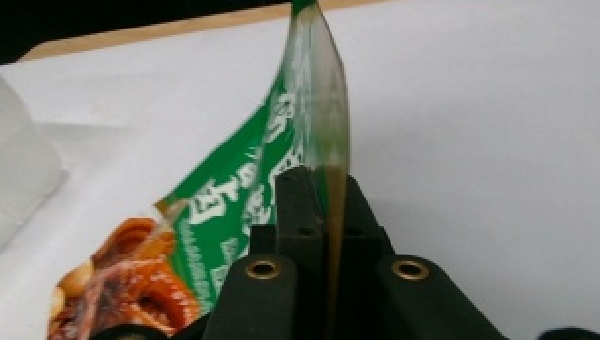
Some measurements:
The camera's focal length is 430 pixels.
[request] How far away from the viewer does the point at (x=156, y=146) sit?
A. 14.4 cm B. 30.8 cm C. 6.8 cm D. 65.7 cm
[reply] B. 30.8 cm
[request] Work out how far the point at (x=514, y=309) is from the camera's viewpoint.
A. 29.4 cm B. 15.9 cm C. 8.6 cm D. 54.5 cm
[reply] B. 15.9 cm
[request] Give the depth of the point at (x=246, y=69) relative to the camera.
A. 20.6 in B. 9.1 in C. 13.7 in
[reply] C. 13.7 in
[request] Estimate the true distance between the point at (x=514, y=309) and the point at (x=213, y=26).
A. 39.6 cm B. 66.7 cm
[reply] A. 39.6 cm
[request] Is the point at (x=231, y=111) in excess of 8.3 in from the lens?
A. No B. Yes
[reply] B. Yes
